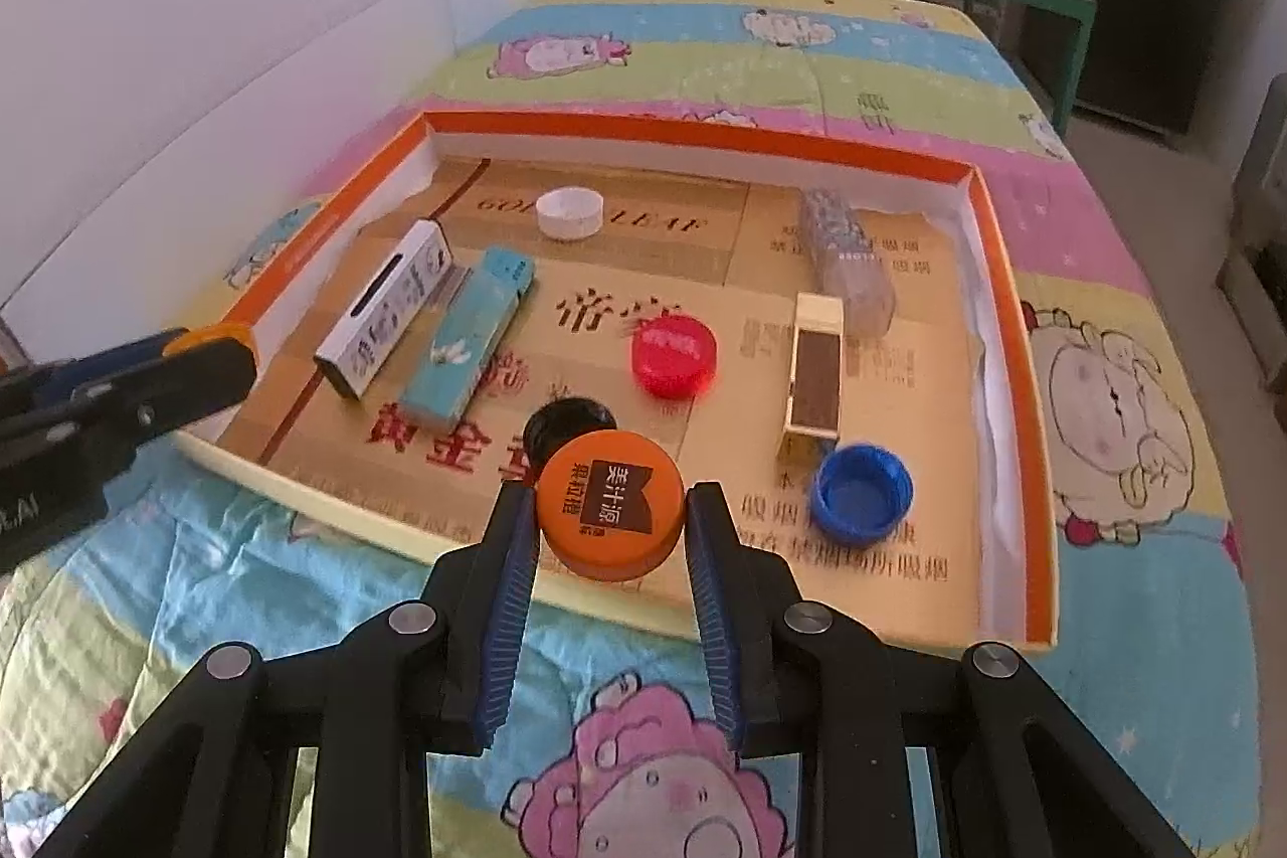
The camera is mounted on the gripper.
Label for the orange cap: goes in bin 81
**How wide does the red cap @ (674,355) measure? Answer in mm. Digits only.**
30

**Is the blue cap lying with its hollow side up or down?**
Hollow side up

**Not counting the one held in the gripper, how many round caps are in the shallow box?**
There are four round caps in the box.

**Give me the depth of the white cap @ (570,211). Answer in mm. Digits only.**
275

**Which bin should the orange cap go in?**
Bin 81

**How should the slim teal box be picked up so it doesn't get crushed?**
Gently, by its long sides

